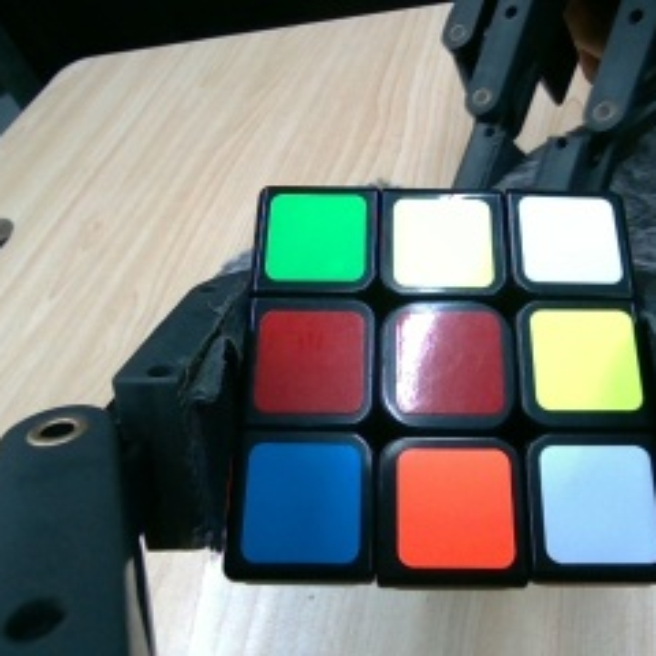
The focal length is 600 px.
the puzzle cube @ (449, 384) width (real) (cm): 6
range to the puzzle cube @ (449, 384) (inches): 3
